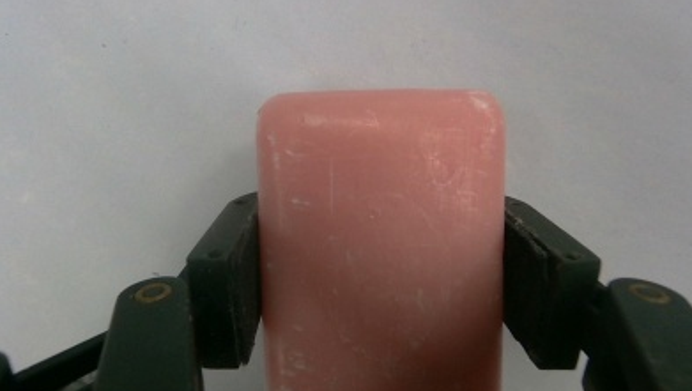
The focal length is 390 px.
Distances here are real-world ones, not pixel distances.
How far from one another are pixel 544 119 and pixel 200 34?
0.095 m

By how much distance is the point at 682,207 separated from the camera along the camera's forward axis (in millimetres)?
104

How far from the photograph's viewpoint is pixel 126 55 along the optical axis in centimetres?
10.4

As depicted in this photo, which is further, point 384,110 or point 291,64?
point 291,64

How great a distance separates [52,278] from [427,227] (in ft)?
0.349

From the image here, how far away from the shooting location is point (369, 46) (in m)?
0.103

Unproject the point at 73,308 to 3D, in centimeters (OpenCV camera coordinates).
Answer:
(-7.7, 3.2, 10.8)

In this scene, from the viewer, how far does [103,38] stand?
0.104m

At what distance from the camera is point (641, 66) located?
10.2 centimetres

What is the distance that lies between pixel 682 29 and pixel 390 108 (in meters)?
0.091

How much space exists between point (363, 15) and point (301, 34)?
17 mm

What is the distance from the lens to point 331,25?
4.05 inches

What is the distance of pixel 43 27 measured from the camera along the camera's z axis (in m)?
0.104

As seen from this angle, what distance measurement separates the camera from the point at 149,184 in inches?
4.16

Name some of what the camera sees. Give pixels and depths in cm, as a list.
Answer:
- pink soap bar (381,246): 6.9 cm

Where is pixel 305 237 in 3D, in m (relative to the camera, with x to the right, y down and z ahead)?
(-0.007, 0.008, 0.069)

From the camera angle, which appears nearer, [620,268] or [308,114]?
[308,114]
